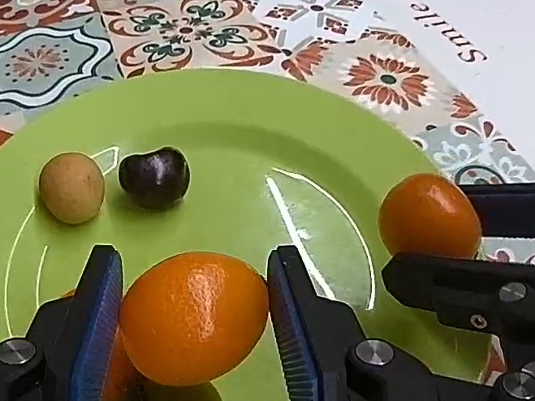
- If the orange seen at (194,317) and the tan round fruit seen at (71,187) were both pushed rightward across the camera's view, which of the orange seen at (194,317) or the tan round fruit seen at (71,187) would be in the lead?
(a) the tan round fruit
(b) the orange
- (b) the orange
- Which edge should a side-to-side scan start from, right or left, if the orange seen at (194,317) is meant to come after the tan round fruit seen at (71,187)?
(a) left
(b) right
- (a) left
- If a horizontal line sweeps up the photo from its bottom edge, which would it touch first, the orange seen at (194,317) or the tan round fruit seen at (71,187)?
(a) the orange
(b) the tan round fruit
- (a) the orange
